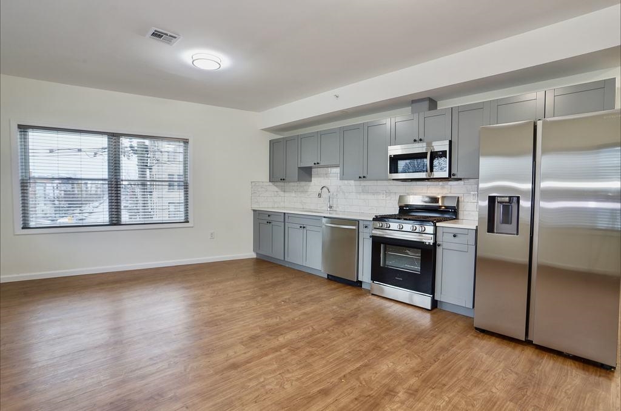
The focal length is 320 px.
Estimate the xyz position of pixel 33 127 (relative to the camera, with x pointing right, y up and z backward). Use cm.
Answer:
(-373, 105, -428)

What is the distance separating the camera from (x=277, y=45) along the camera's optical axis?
3152 mm

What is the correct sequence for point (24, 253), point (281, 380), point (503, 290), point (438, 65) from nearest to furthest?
point (281, 380), point (503, 290), point (438, 65), point (24, 253)

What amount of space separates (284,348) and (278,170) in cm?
387

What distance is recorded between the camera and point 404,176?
3.88 metres

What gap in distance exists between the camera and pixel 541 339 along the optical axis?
2.56 metres

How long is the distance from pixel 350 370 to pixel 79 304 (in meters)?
3.04

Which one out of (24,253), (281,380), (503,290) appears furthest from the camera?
(24,253)

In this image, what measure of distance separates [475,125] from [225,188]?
13.3 feet

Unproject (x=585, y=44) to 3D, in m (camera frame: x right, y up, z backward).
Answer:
(2.18, 1.28, -2.52)

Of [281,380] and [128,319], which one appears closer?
[281,380]

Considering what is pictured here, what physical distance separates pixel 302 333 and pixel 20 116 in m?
4.59

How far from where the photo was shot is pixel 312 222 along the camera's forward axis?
15.5ft

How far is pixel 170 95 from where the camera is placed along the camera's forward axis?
4895 mm

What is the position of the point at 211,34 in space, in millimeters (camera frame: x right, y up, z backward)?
(-925, 1593, -2969)

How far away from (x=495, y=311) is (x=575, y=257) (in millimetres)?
770

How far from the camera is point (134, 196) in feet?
16.3

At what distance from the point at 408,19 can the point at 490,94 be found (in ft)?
4.93

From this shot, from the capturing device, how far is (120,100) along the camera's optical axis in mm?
4770

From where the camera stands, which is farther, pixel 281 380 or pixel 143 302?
pixel 143 302

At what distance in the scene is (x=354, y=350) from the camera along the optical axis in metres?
2.51

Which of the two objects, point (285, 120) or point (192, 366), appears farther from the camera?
point (285, 120)

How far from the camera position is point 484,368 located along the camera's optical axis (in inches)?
89.5
